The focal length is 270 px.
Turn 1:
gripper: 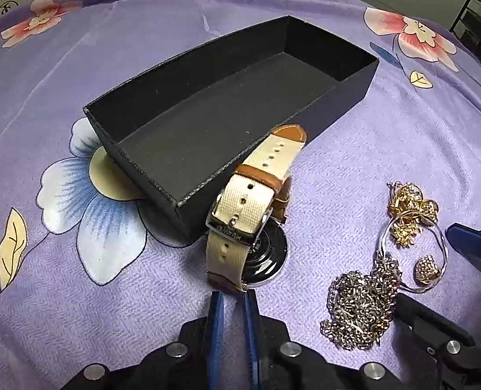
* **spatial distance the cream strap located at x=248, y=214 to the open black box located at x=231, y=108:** 12.4 cm
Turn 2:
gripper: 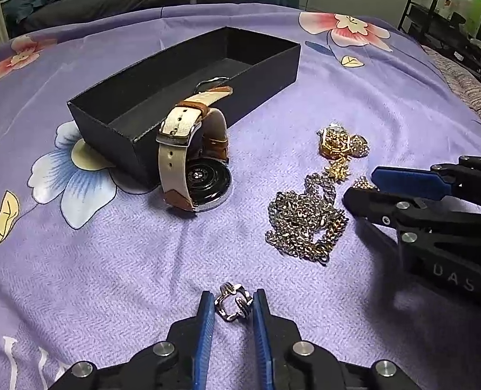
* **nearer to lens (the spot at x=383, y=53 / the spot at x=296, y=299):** the spot at x=296, y=299
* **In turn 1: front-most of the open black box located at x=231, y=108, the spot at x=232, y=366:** the spot at x=232, y=366
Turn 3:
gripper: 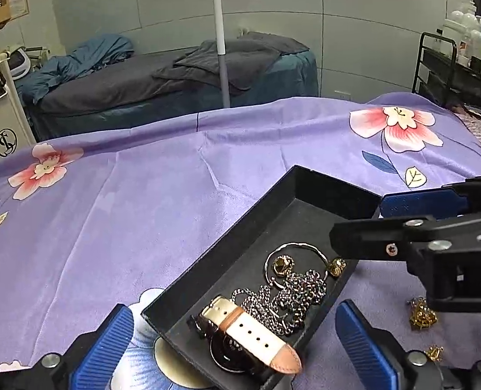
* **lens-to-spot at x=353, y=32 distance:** 105.3 cm
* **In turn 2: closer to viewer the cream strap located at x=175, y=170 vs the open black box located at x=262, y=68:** the cream strap
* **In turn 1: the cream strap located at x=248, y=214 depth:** 9.2 cm
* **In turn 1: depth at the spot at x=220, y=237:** 9.9 cm
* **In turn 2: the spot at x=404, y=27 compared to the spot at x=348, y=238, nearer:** the spot at x=348, y=238
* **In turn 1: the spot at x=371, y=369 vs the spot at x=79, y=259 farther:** the spot at x=79, y=259
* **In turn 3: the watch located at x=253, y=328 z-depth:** 13.1 cm
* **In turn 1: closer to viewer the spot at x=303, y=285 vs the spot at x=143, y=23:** the spot at x=303, y=285
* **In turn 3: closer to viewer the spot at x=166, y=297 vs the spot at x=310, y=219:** the spot at x=166, y=297
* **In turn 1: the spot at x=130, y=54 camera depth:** 23.7 cm
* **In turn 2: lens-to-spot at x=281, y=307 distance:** 12.0 cm
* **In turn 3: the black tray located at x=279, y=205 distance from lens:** 26.4 cm
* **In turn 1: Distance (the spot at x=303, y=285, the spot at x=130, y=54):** 26.5 cm
